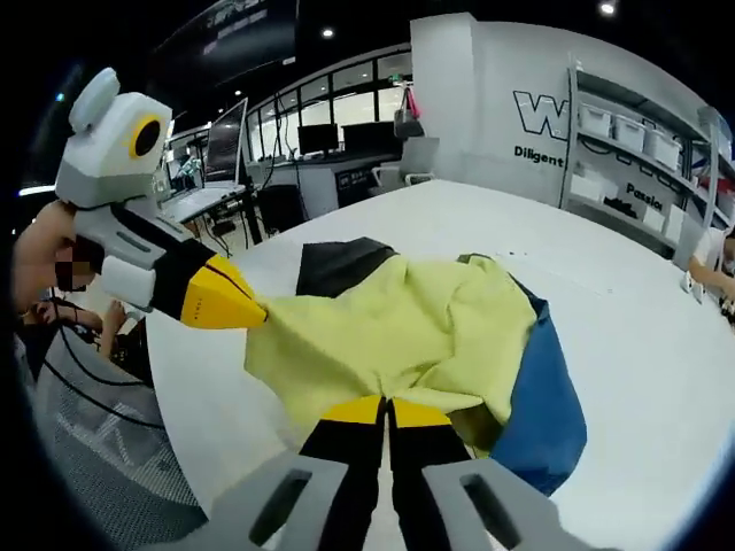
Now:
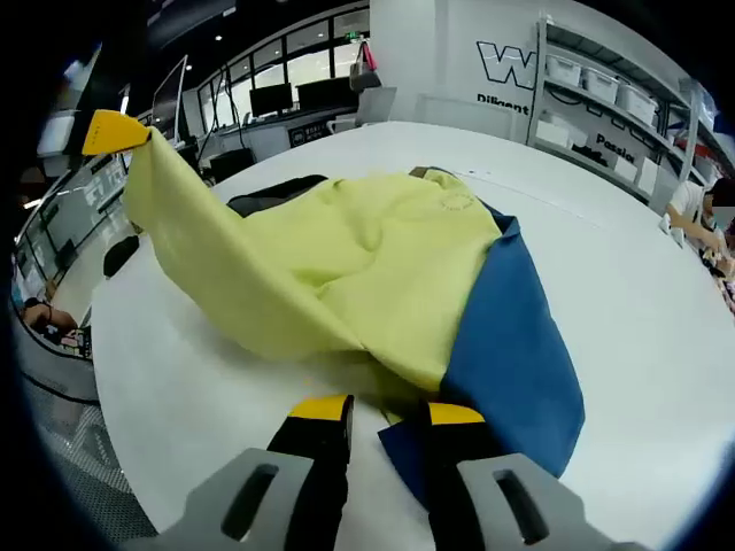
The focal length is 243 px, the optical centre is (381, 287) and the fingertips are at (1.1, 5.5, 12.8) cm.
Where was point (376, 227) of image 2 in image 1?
[446, 314]
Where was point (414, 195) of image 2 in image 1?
[466, 281]
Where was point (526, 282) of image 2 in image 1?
[553, 357]
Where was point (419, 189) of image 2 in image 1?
[469, 276]
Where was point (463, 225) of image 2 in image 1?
[509, 310]
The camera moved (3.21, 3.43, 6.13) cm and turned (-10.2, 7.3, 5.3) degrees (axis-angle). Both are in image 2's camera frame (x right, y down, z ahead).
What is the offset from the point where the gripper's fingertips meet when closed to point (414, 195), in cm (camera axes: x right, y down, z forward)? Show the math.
Match in image 1: (466, 281)
Lens distortion: too large to triangulate
Depth ≈ 23.9 cm
Right of the camera ≈ 3.4 cm
Down from the camera ≈ -9.6 cm
From the fingertips = (right, down, depth) - fingertips = (3.4, -9.6, 23.9) - (1.1, 5.5, 12.8) = (2.3, -15.1, 11.1) cm
Between the fingers? no
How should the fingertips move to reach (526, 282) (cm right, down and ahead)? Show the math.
Match in image 1: (553, 357)
Lens distortion: too large to triangulate
Depth ≈ 14.7 cm
Right of the camera ≈ 10.1 cm
Down from the camera ≈ -0.3 cm
From the fingertips = (right, down, depth) - fingertips = (10.1, -0.3, 14.7) - (1.1, 5.5, 12.8) = (9.0, -5.8, 1.9) cm
Between the fingers? no
